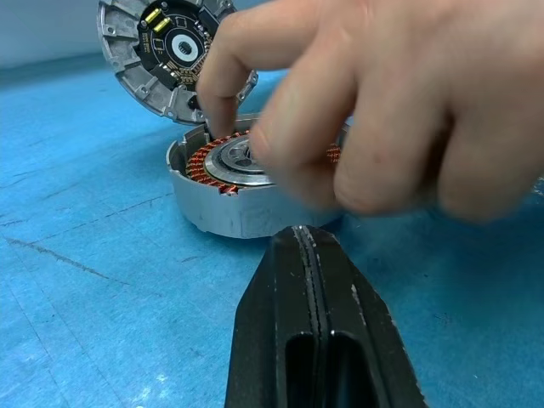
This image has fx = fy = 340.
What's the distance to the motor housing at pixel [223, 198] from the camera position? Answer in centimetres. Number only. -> 13.8
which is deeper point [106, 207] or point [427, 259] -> point [106, 207]
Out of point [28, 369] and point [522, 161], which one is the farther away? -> point [28, 369]
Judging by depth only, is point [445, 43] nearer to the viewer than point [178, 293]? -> yes
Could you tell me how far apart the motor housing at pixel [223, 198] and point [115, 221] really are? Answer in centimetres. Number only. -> 7.0
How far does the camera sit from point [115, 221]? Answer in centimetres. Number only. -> 17.1
